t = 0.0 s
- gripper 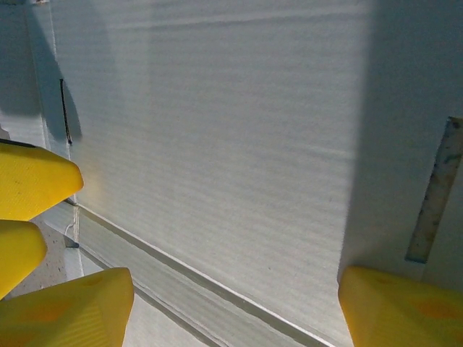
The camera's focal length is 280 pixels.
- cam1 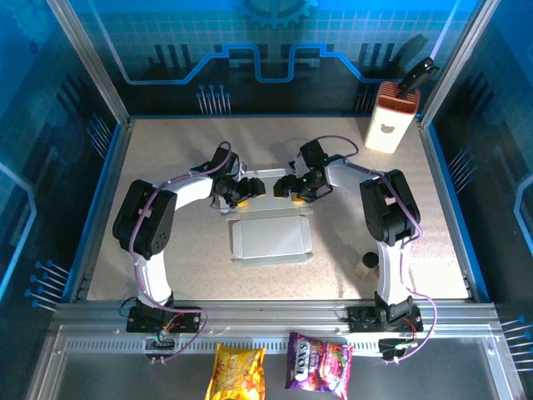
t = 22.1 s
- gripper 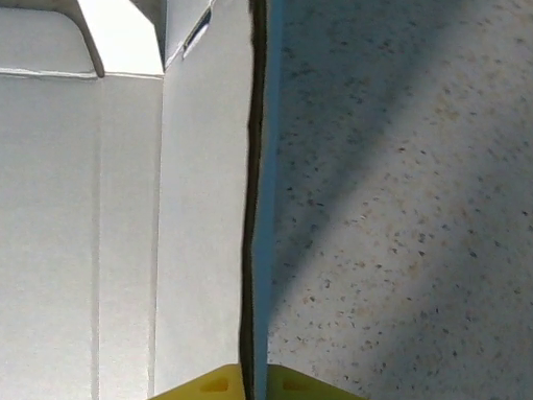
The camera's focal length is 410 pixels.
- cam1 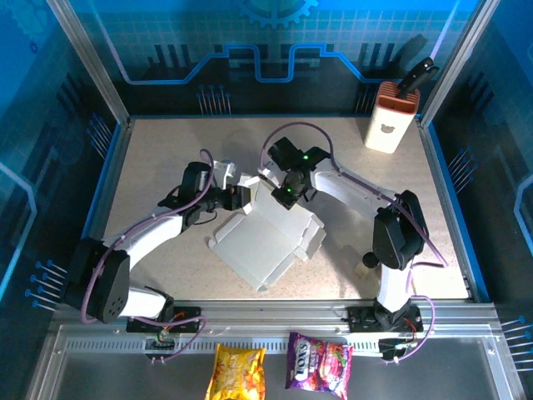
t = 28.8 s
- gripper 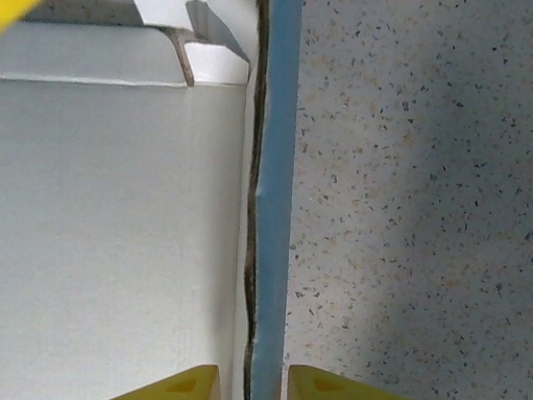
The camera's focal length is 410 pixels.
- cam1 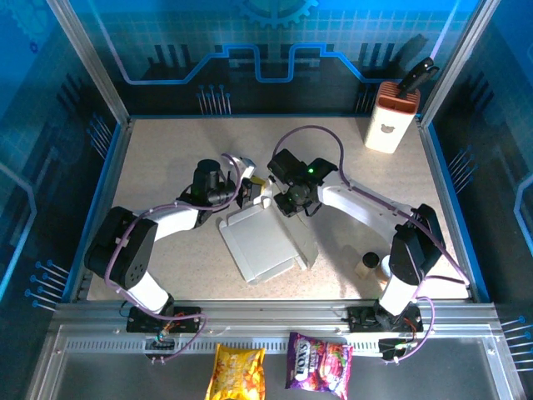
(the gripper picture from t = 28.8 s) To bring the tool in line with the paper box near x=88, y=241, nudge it left.
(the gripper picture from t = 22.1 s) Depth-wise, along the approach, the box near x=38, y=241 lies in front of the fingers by 11 centimeters.
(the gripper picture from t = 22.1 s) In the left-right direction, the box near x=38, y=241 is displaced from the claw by 11 centimeters to the left.
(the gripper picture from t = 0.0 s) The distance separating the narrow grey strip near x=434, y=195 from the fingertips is 6 centimeters.
